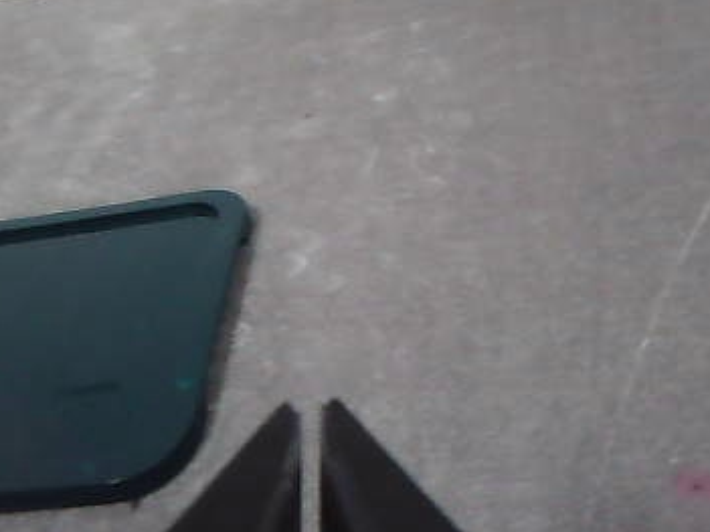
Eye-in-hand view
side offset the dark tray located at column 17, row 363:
Left: 4 in
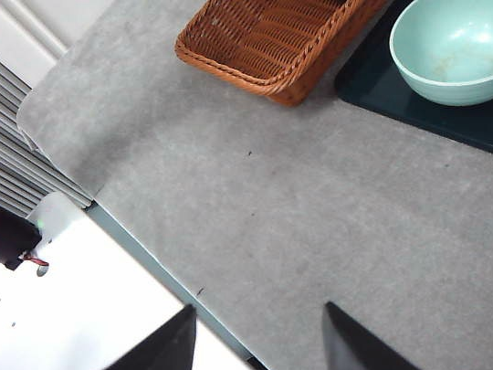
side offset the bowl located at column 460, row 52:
Right: 7 in
